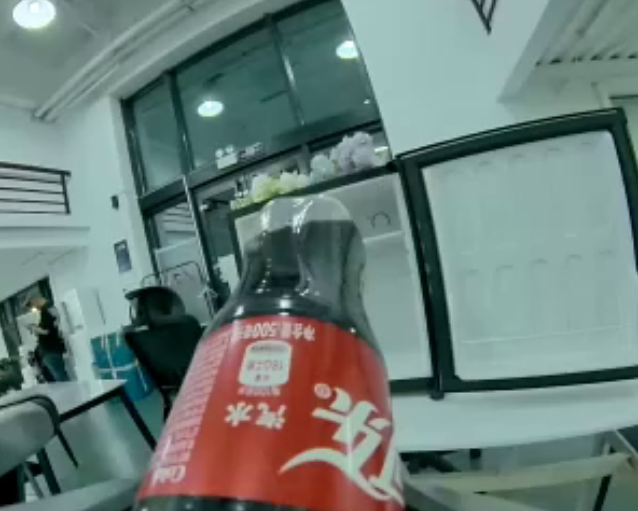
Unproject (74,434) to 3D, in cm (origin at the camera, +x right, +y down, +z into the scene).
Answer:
(-233.8, 164.0, 224.5)

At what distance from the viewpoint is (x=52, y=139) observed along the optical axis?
4.153m

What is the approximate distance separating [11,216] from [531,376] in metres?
5.411

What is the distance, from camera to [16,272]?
13.201 feet

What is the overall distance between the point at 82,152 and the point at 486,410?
18.536 ft

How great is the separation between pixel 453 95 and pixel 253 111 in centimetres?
237.7

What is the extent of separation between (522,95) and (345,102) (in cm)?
188.6

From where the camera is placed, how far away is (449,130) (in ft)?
10.695

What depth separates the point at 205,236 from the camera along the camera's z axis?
12.785ft

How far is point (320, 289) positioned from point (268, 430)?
51mm

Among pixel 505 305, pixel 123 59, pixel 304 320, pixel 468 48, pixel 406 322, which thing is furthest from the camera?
pixel 123 59

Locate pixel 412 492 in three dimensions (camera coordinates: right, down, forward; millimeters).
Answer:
(29, 67, 77)

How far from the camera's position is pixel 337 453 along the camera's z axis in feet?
0.233

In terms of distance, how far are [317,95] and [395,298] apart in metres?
3.656

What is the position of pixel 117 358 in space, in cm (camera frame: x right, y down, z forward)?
(-235.5, 114.7, 319.4)

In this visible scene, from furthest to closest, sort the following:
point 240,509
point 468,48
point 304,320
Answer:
point 468,48
point 304,320
point 240,509

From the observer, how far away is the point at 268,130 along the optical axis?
403.0cm

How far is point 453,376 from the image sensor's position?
556mm

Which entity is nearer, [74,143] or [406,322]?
[406,322]

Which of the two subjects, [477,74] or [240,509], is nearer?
[240,509]

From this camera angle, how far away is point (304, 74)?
3.932 meters

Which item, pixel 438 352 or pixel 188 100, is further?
pixel 188 100

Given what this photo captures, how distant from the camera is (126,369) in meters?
3.144
